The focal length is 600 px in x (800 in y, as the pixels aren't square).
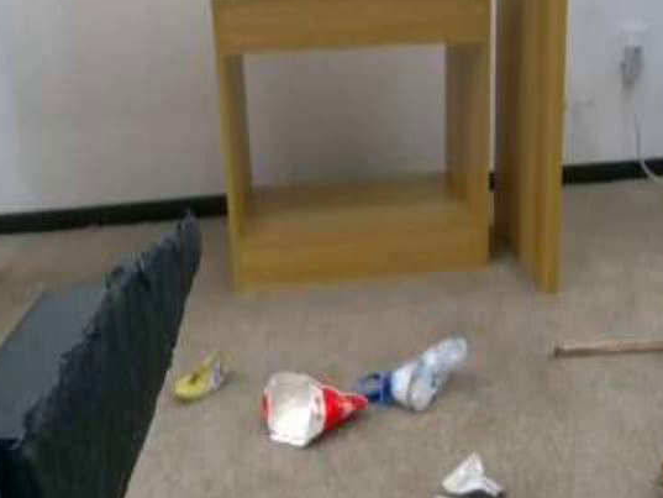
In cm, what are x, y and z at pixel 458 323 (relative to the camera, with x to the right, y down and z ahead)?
(25.3, 10.9, 113.8)

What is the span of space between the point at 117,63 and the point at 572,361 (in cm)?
135.8

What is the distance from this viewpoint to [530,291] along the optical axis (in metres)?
1.23

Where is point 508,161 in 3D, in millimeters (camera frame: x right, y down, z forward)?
(437, -162, 1403)

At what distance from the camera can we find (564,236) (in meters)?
1.46

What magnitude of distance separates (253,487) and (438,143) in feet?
3.79

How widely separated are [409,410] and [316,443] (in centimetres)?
15.1

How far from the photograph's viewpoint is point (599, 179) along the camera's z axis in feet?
6.00

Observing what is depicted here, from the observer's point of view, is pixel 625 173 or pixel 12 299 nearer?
pixel 12 299

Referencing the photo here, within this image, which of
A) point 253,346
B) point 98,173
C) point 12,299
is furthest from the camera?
point 98,173

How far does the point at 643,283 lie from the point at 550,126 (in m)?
0.35

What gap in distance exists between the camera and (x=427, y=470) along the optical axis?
81.1cm

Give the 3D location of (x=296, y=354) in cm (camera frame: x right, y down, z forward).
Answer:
(-5.9, 14.5, 109.8)

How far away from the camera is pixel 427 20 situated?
4.087 feet

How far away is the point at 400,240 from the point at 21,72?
1.13m

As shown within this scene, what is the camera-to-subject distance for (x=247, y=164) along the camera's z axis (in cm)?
155.8

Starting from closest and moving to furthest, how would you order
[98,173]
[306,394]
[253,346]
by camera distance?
1. [306,394]
2. [253,346]
3. [98,173]

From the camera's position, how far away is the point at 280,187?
5.527 ft

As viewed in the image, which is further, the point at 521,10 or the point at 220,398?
the point at 521,10

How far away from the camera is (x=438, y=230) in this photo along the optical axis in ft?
4.41

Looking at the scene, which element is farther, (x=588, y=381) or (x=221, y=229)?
(x=221, y=229)

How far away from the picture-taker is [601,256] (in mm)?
1346

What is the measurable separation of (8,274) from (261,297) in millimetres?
689
